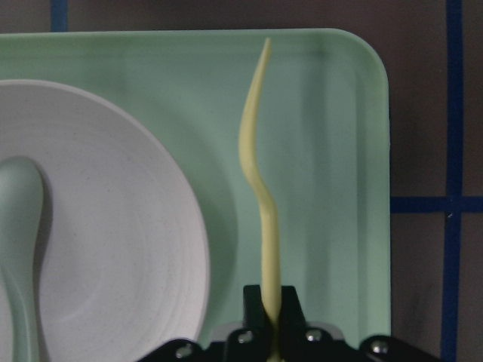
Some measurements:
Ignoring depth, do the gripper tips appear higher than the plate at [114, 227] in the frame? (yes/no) no
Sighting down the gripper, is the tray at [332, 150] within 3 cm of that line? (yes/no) no
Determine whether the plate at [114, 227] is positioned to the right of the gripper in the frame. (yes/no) no
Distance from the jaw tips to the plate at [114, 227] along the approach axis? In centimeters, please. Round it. 4 cm
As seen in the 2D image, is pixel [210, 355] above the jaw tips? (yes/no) no
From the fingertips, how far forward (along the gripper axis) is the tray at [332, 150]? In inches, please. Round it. 2 in
